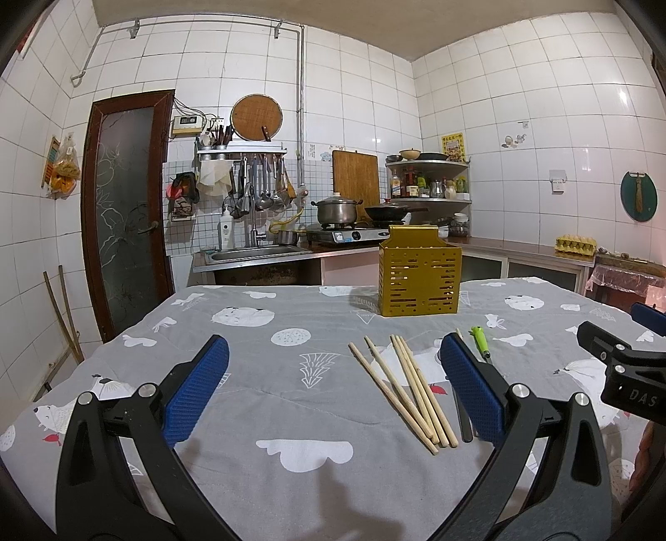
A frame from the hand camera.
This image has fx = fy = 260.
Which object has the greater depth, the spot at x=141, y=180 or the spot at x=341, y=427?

The spot at x=141, y=180.

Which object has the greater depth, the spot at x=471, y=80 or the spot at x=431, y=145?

The spot at x=431, y=145.

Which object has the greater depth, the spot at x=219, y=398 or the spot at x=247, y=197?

The spot at x=247, y=197.

